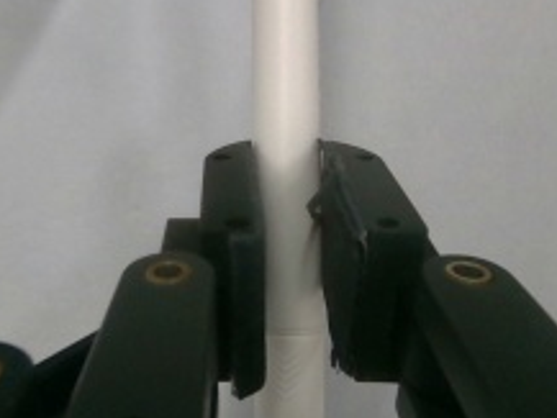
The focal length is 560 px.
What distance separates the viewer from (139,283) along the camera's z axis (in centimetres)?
7.5

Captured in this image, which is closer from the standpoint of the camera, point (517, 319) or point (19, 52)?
point (517, 319)

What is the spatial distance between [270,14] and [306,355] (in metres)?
0.059

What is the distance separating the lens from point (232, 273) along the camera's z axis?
8.3 cm

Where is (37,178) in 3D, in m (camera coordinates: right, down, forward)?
(-0.064, -0.008, 0.145)

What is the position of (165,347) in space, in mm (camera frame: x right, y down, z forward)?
(-13, 16, 64)

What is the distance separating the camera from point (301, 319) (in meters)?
0.096

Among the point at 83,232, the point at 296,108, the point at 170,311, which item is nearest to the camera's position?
the point at 170,311

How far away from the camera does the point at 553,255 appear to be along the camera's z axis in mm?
150

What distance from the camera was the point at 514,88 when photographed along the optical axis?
16.4 cm

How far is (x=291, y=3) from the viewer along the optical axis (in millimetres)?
96

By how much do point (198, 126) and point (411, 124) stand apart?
5.9 centimetres

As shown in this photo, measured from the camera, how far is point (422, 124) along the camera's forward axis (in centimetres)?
15.8

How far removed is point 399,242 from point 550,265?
86 millimetres

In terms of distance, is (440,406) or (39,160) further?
(39,160)

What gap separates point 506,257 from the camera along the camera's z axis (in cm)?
14.8

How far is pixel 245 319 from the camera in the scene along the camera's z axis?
84mm

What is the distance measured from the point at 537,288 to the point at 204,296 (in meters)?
0.106

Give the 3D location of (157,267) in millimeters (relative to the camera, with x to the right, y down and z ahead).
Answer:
(-18, 9, 80)

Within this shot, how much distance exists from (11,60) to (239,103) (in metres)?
0.065

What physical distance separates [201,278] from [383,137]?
9.3cm

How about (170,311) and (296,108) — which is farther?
(296,108)

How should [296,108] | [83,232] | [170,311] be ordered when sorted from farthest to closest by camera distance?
[83,232]
[296,108]
[170,311]
